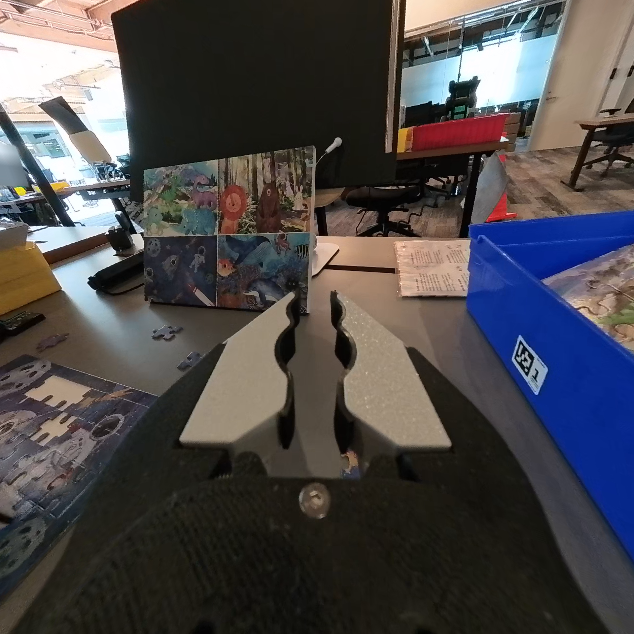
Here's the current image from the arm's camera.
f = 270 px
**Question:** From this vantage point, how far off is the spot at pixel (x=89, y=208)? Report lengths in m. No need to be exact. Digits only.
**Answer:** 4.2

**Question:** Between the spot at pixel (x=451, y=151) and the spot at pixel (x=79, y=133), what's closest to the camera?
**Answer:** spot at pixel (x=451, y=151)

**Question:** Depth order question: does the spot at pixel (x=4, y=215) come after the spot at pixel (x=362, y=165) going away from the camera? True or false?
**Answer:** true

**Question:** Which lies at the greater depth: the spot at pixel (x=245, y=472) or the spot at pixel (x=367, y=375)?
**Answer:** spot at pixel (x=367, y=375)

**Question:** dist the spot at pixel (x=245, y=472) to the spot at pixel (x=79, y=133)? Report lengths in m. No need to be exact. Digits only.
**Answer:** 3.3

